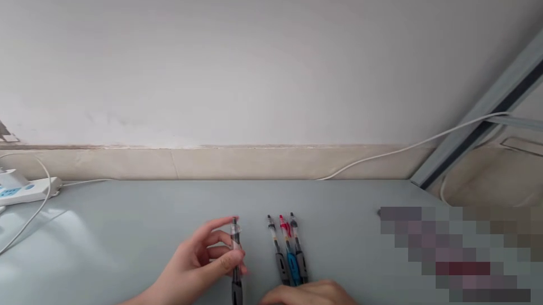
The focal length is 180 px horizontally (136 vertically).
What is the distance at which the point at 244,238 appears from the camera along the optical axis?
308 mm

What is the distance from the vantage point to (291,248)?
301 millimetres

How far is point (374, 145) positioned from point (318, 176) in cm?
16.1

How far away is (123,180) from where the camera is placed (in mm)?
406

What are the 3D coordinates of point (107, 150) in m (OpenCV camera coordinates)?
(-0.404, -0.006, 0.352)

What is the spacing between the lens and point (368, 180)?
0.557 meters

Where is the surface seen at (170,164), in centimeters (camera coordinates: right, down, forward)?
(-26.6, 4.3, 41.2)

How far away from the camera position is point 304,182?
1.683ft

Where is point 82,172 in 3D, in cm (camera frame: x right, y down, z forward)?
(-50.7, 7.4, 36.9)

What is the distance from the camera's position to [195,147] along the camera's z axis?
1.301 feet

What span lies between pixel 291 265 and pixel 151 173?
401 millimetres

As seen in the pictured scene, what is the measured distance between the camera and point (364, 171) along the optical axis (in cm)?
53.6

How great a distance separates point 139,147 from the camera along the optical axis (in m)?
0.369

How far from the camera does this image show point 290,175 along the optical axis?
501mm
